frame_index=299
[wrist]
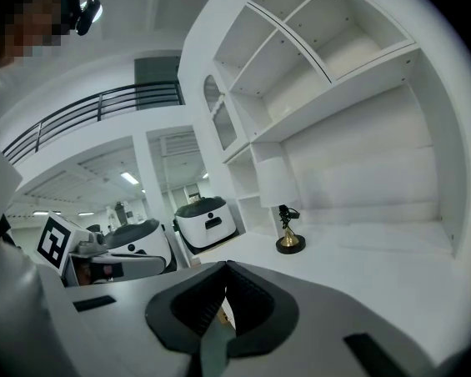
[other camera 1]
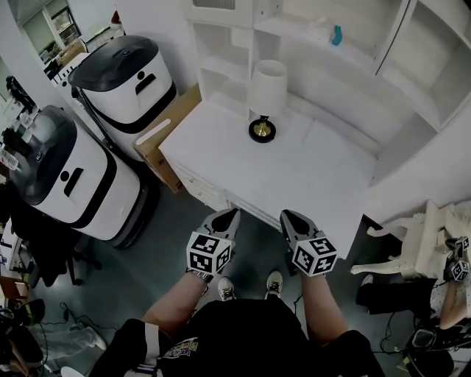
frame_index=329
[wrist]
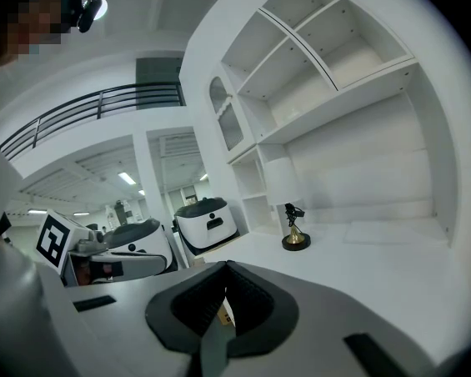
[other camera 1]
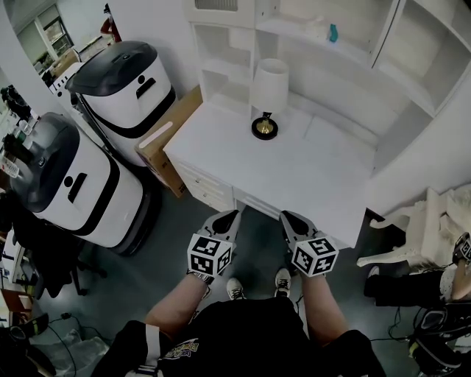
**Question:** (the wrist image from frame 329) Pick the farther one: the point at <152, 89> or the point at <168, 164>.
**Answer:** I'd go with the point at <168, 164>.

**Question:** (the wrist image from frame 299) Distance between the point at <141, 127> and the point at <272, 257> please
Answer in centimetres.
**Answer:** They're about 231 cm apart.

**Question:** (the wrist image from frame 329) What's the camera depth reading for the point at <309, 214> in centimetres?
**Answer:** Roughly 70 cm.

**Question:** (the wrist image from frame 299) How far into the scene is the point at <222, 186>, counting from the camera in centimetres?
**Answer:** 149 cm from the camera.

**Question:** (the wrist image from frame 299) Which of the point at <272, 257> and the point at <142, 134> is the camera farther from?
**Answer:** The point at <142, 134> is further.

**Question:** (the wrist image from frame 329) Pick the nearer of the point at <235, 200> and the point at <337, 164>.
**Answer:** Pretty sure it's the point at <337, 164>.

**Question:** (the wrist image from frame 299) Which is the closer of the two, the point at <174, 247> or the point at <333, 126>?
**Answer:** The point at <333, 126> sits closer.

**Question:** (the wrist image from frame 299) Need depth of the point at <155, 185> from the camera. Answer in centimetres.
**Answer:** Around 157 cm.

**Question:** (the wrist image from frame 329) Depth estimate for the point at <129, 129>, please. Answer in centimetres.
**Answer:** Somewhere near 147 cm.

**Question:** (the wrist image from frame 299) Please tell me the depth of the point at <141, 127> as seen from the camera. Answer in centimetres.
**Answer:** Somewhere near 157 cm.

